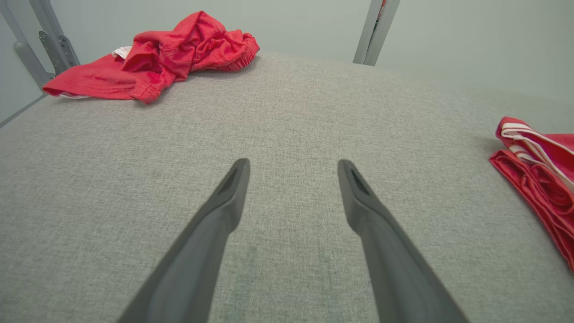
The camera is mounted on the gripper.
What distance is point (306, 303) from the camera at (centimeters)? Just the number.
13.2

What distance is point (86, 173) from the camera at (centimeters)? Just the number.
17.2

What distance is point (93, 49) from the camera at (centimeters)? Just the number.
71.4

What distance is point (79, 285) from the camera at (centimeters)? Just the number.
12.3

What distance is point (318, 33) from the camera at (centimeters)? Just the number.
65.8

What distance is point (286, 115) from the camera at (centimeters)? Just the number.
24.6

